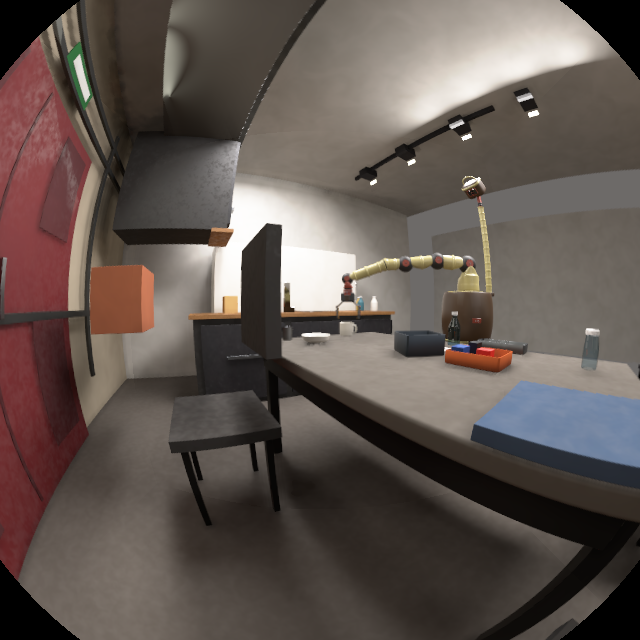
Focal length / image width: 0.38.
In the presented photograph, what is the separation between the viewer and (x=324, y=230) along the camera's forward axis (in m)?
4.00

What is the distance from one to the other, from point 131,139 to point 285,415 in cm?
372.7

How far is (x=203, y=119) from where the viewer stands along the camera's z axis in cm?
153.4

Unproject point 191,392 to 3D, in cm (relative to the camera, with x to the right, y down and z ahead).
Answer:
(-147.5, 83.2, 241.2)

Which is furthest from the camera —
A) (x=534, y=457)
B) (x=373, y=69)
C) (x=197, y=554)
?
(x=373, y=69)

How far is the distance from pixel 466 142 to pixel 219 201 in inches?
121.17

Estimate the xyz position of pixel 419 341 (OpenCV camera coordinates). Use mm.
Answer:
(398, 86, 905)

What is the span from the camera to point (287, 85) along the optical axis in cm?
151.3

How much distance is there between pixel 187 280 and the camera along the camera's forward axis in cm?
297.8

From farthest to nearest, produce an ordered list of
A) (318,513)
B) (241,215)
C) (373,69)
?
(241,215) → (373,69) → (318,513)

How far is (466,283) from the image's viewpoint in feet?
4.47

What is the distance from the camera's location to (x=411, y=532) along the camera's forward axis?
2.310 feet

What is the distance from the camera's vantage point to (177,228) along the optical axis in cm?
183.2

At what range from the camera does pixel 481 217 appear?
138.5 cm

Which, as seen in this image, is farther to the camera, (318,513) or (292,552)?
(318,513)

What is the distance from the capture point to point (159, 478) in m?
0.96

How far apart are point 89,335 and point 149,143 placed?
1.95m

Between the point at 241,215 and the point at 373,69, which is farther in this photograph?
the point at 241,215

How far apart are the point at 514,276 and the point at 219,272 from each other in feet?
20.15

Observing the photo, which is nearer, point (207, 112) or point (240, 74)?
point (240, 74)

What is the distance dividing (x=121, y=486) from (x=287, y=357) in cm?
125.4

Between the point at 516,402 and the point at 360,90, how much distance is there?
2.71m

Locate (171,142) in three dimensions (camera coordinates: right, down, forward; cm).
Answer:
(-151.8, -181.5, 165.6)
